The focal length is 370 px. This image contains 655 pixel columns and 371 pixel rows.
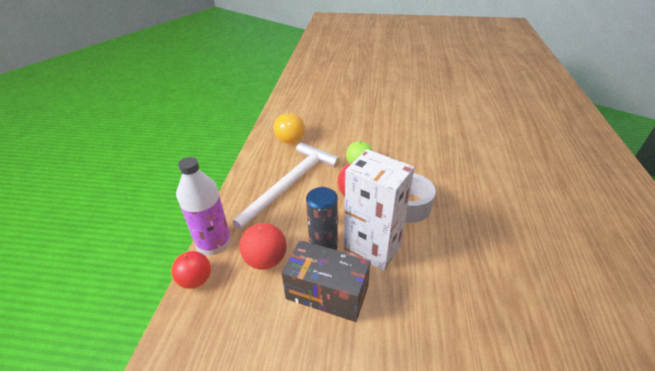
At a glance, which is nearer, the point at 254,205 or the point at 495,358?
the point at 495,358

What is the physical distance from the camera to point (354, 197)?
597 mm

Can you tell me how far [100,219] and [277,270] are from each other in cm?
141.1

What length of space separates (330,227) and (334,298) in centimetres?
12.0

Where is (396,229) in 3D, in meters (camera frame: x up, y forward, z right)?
(-0.074, 0.626, 0.116)

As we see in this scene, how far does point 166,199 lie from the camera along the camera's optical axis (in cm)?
180.4

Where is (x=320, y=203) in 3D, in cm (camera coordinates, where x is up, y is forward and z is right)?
(-2.9, 60.3, -1.1)

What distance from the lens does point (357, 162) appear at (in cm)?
58.4

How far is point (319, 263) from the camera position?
0.585 meters

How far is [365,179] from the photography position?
1.833ft

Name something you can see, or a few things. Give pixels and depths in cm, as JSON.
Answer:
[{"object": "hammer", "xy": [286, 182], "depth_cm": 81.5}, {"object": "can", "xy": [322, 217], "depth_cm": 61.3}, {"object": "box", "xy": [327, 280], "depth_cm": 56.3}]

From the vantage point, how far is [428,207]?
737mm

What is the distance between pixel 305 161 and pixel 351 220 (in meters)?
0.274

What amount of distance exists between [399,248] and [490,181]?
0.987 ft

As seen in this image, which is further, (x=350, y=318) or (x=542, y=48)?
(x=542, y=48)

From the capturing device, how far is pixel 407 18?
1699 millimetres

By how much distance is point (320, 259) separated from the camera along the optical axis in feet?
1.943

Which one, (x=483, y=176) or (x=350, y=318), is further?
(x=483, y=176)
